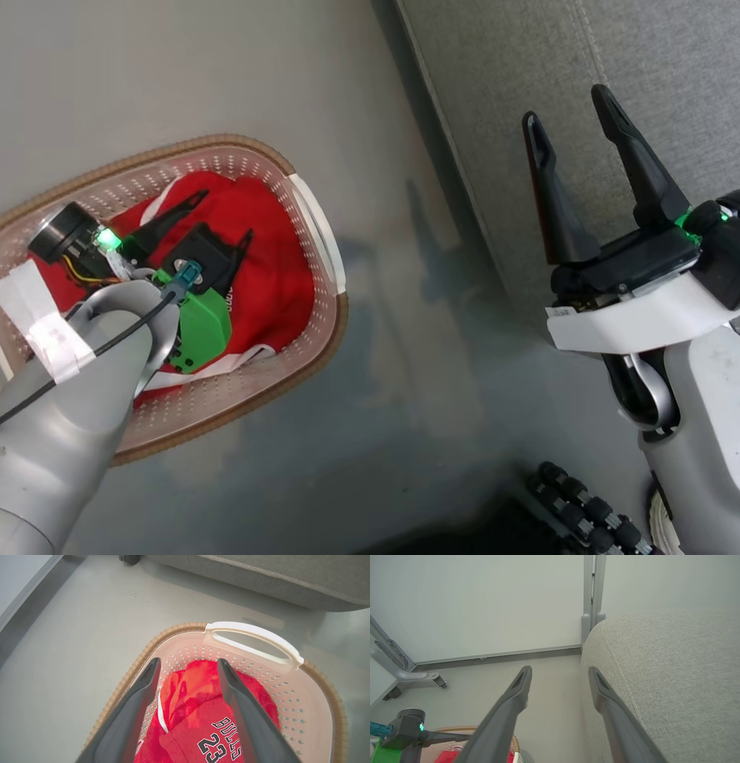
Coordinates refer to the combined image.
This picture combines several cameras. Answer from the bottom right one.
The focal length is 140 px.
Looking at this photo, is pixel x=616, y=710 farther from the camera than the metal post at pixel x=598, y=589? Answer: no
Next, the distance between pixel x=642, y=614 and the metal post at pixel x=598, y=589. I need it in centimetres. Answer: 31.2 cm
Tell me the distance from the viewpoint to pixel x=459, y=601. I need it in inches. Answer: 22.5 in
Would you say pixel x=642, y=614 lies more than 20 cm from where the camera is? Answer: yes
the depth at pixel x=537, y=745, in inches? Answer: 17.7 in
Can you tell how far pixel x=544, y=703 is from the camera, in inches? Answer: 22.3 in
